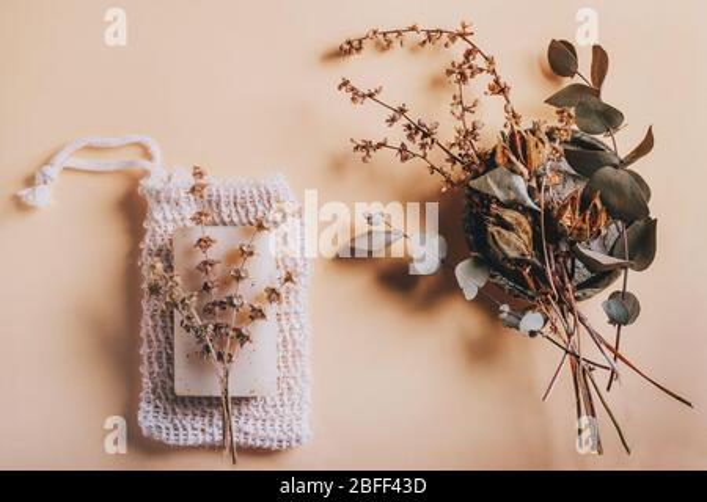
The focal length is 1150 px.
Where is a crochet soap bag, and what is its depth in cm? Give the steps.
Pixel: (157, 320)
Endpoints: (129, 138), (267, 446)
Size in pixels = sqrt((267 - 129)^2 + (446 - 138)^2) = 338 px
Real size: about 17.6 cm
Depth = focal length * real size / size in pixels = 1150 * 17.6 / 338 = 59.9 cm
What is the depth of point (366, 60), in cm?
62.0
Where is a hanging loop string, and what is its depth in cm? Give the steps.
Pixel: (90, 165)
Endpoints: (18, 192), (156, 145)
Size in pixels = sqrt((156 - 18)^2 + (192 - 145)^2) = 146 px
Real size: about 7.8 cm
Depth = focal length * real size / size in pixels = 1150 * 7.8 / 146 = 61.4 cm
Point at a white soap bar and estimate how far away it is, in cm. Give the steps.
Pixel: (263, 331)
Endpoints: (223, 226), (231, 394)
Size in pixels = sqrt((231 - 223)^2 + (394 - 226)^2) = 168 px
Real size: about 8.6 cm
Depth = focal length * real size / size in pixels = 1150 * 8.6 / 168 = 58.9 cm
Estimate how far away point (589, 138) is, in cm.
58.8
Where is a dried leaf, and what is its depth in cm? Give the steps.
Pixel: (503, 187)
Endpoints: (475, 178), (536, 206)
Size in pixels = sqrt((536 - 475)^2 + (206 - 178)^2) = 67 px
Real size: about 3.3 cm
Depth = focal length * real size / size in pixels = 1150 * 3.3 / 67 = 56.6 cm
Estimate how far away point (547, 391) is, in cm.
59.8
